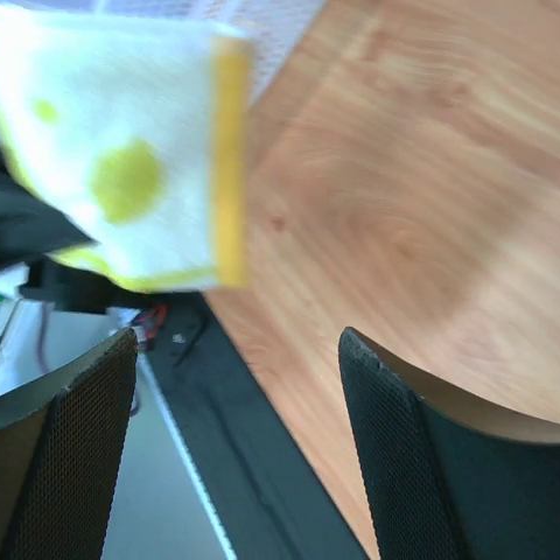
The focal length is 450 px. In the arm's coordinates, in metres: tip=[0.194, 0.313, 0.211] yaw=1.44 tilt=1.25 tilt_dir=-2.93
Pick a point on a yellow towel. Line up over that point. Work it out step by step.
Yellow towel: pixel (113, 175)
Where the gripper would land: (464, 362)
Offset right in the picture ≈ -0.048 m
Offset up in the picture ≈ 0.068 m
Picture right, in the arm's axes = (cos(yaw), sin(yaw)) = (cos(1.44), sin(1.44)) = (0.130, 0.991)
Picture up, in the arm's axes = (-sin(yaw), cos(yaw)) = (-0.991, 0.130)
Move = offset right * picture right + offset up * picture up = -0.048 * (0.130, 0.991) + 0.068 * (-0.991, 0.130) = (-0.074, -0.039) m
New position = tip + move = (0.194, 0.313) + (-0.074, -0.039) = (0.120, 0.274) m
Distance to move = sqrt((-0.074)^2 + (-0.039)^2) = 0.084 m
Lined up before moving (within 0.02 m)? 0.084 >= 0.02, so no
